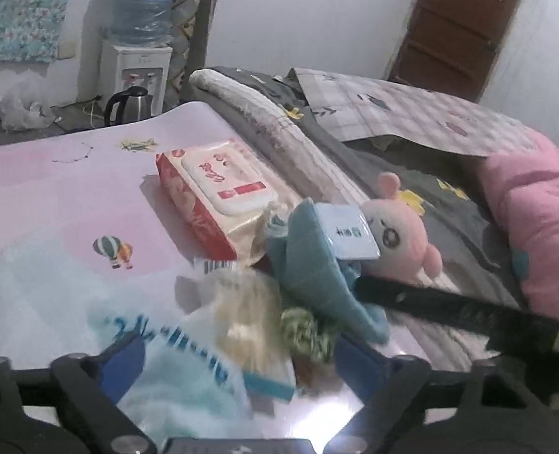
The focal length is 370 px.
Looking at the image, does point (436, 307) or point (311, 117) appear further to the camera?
point (311, 117)

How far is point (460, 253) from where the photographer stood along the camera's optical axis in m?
0.47

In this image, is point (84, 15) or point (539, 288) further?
point (84, 15)

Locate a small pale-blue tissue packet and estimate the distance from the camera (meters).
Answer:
(346, 230), 0.343 meters

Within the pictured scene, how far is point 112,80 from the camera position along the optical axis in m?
1.40

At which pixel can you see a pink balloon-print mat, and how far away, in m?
(48, 191), 0.392 m

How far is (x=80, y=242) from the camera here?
345mm

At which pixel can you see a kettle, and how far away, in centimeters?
(130, 104), 134.0 centimeters

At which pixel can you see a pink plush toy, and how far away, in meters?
(400,230), 0.353 meters

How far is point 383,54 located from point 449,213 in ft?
7.74

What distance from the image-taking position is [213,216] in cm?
36.4

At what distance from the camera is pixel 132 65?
1.39 m

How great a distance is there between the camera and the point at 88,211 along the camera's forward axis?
0.38 metres

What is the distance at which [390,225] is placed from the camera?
0.36 meters

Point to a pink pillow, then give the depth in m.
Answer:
[549, 211], 0.451 m

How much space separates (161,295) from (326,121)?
44.5 centimetres

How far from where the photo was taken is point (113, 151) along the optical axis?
1.605ft

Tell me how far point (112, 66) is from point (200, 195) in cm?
135.5

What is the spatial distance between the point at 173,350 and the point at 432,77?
9.044ft

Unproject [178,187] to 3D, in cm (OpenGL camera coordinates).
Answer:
(-11.3, 4.5, -40.7)

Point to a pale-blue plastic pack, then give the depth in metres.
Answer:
(162,359), 0.183 metres

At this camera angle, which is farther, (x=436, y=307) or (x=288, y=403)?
(x=288, y=403)

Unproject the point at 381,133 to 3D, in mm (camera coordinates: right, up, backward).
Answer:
(178, 163, -618)
